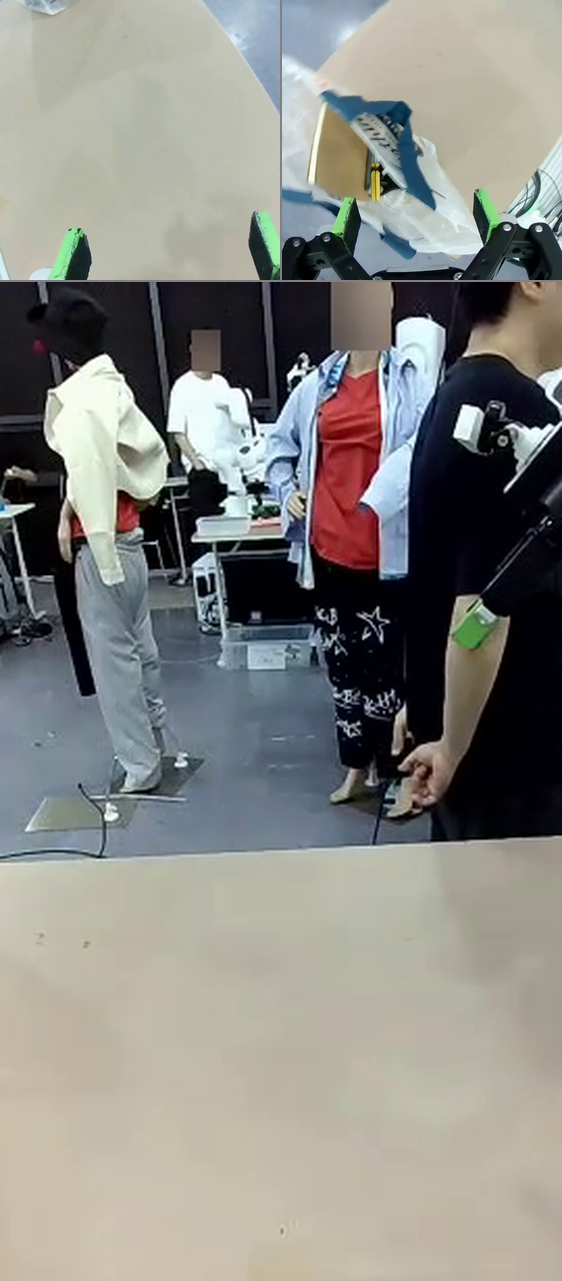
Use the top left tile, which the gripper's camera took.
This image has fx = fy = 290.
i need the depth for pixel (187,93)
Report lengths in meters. 0.42 meters
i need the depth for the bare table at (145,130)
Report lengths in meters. 0.42 meters
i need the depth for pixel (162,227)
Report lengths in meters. 0.37 meters
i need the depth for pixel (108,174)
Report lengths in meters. 0.41 meters
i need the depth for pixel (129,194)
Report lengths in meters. 0.39 meters
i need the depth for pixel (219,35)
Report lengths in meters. 0.43 meters
